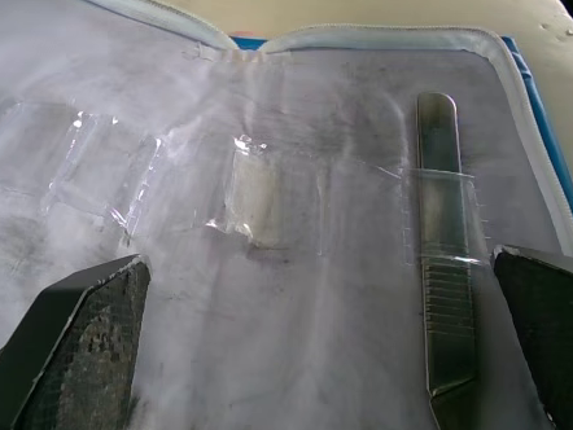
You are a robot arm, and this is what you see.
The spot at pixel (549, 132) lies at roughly 0.132m from the camera.
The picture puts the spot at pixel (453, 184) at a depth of 0.115m.
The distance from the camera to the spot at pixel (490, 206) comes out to 0.110m.
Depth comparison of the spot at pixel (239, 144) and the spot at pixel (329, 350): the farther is the spot at pixel (239, 144).
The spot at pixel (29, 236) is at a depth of 0.104m.
